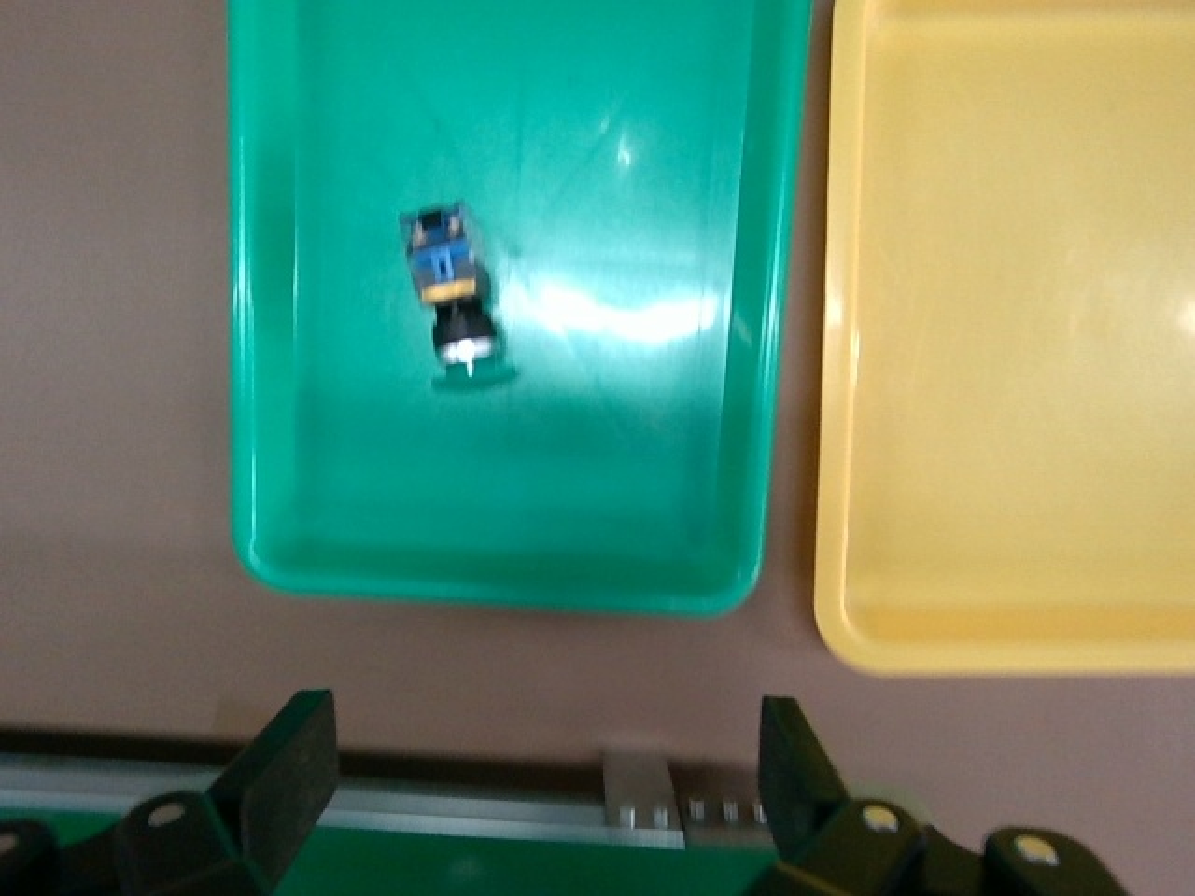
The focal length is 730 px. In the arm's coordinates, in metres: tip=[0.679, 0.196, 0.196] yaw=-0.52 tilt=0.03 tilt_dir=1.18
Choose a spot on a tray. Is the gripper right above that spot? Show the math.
Tray: pixel (617, 504)
Spot straight below the gripper: (578, 535)
Offset right in the image ≈ 0.020 m
Offset up in the image ≈ 0.015 m
Image right, in the arm's axes = (cos(yaw), sin(yaw)) = (cos(-0.52), sin(-0.52)) = (0.868, -0.497)
Image up, in the arm's axes = (-sin(yaw), cos(yaw)) = (0.497, 0.868)
Move = offset right × image right + offset up × image up = 0.020 × (0.868, -0.497) + 0.015 × (0.497, 0.868) = (0.025, 0.003) m
Goal = tip + move = (0.679, 0.196) + (0.025, 0.003) = (0.704, 0.199) m
Distance to move = √(0.025² + 0.003²) = 0.025 m
Lined up (within 0.02 m)? 0.025 ≥ 0.02, so no
